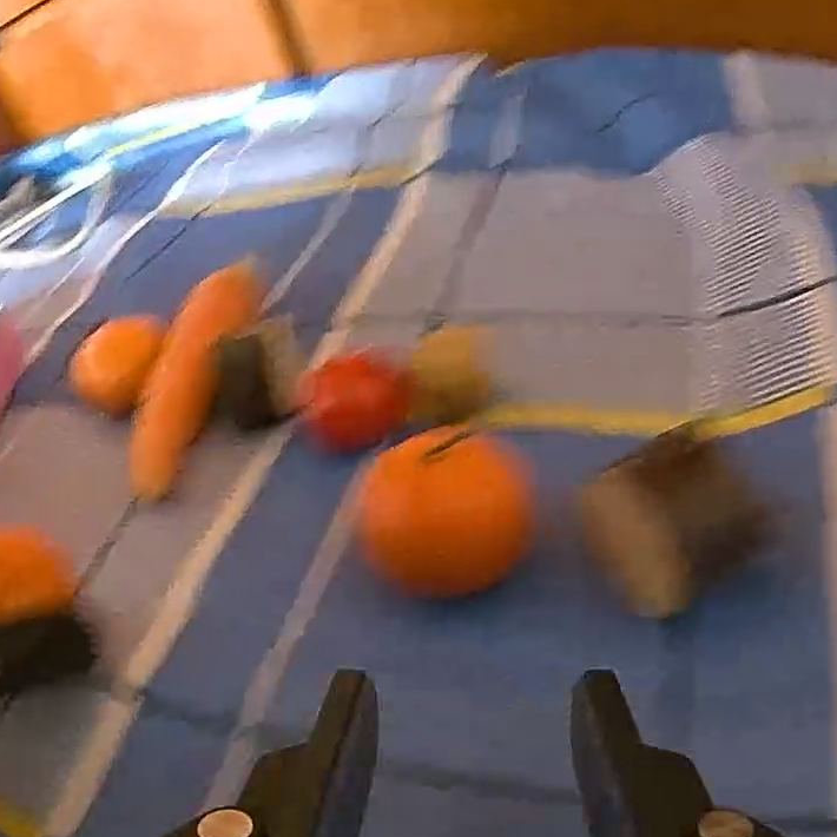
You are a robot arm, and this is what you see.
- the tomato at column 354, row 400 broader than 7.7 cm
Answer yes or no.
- No.
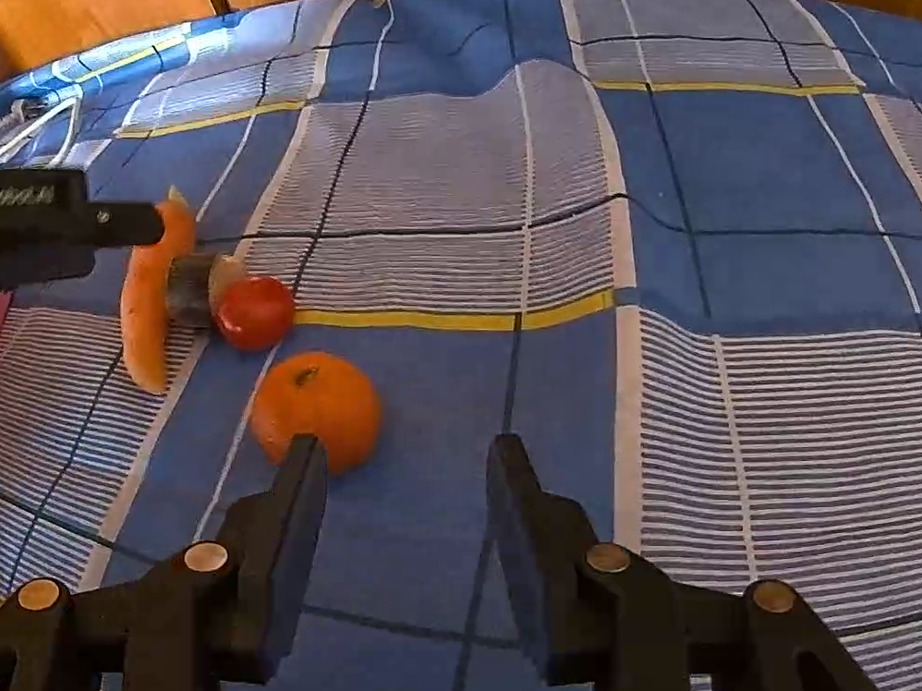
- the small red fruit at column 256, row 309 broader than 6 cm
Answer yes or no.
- No.
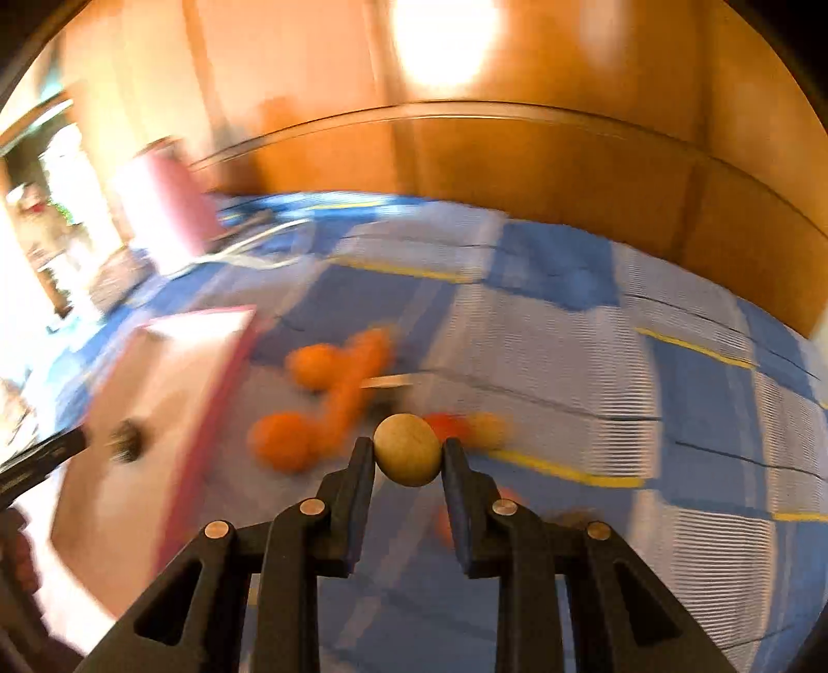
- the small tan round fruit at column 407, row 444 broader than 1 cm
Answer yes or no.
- Yes.
